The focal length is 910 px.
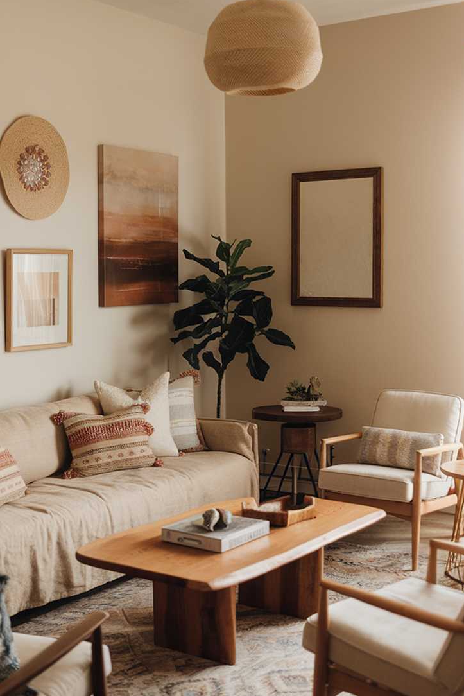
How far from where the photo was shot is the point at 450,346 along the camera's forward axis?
561cm

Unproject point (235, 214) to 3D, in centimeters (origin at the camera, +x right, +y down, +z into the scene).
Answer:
(2, -94, 646)

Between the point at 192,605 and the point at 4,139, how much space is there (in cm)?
261

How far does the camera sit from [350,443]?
6.00 meters

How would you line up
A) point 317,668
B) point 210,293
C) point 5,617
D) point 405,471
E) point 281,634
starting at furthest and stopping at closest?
point 210,293 > point 405,471 > point 281,634 > point 317,668 > point 5,617

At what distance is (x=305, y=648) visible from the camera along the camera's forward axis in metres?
2.79

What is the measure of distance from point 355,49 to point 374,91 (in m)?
0.30

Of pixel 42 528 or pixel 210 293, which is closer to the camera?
pixel 42 528

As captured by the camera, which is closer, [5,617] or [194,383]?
[5,617]

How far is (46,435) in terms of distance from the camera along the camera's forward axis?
4646 millimetres

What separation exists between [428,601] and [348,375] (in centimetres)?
319

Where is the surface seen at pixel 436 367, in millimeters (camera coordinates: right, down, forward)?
(1259, 122, 5673)

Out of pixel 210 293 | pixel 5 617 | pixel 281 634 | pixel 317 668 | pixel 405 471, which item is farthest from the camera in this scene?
pixel 210 293

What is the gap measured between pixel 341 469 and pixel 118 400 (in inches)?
50.6

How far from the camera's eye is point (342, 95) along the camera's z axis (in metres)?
5.93

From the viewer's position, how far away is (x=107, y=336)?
5.54 meters

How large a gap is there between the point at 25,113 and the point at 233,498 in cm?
238

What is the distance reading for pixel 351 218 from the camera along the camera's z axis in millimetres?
5942

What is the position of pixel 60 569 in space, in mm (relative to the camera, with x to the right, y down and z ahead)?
(-753, 975, 3949)

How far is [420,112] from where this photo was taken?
565cm

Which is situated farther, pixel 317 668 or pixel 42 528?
pixel 42 528

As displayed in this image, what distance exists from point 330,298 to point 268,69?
9.39 ft

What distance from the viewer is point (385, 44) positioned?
5.75 m
